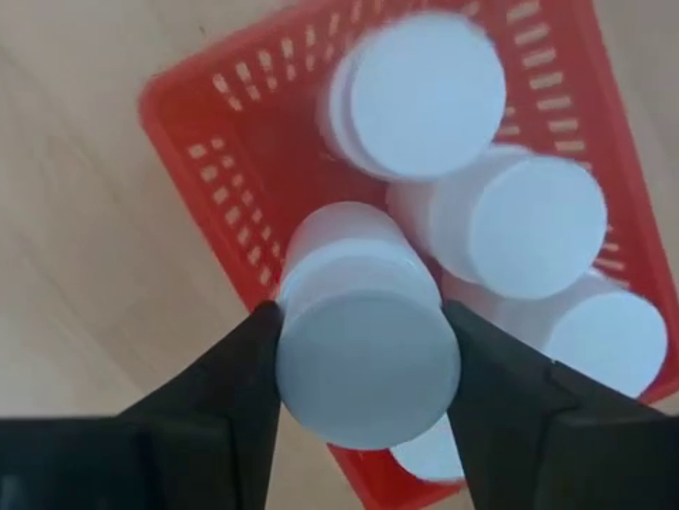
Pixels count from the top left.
Work out which of the surface at 425,82 and the surface at 94,126 is closer to the camera. Answer in JSON. Answer: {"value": "surface at 425,82"}
Along the viewing direction, how far away is the surface at 403,38? I need it in meters. Answer in JSON. Answer: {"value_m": 0.10}
Out of the surface at 135,24 and the surface at 369,310, which is closer in? Answer in JSON. Answer: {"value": "surface at 369,310"}
is the camera less than 0.31 meters away from the surface at 61,108
Answer in JSON. Answer: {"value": true}
Can you tell how far the surface at 553,166 is from the camera? I need it in meters. Answer in JSON. Answer: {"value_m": 0.10}
Estimate, in the real 3D scene, the distance from the surface at 403,38 to the surface at 61,108. I need it in meters. Answer in JSON. Answer: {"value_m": 0.12}
